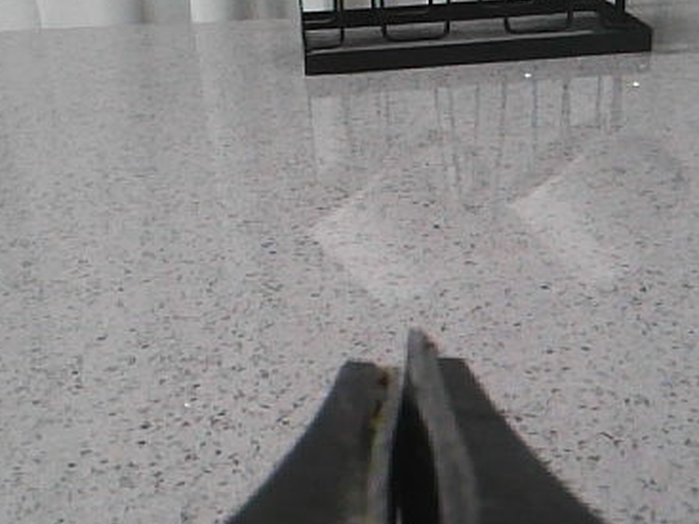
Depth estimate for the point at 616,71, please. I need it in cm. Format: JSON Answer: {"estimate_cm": 55.6}
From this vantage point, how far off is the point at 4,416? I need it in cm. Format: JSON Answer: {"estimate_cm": 27.8}
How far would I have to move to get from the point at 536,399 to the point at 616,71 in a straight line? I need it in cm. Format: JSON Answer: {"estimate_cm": 34.6}
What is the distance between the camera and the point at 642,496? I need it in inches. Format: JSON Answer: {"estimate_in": 9.0}
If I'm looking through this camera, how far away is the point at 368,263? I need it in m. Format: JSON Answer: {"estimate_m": 0.347}
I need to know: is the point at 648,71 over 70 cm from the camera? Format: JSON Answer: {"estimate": false}
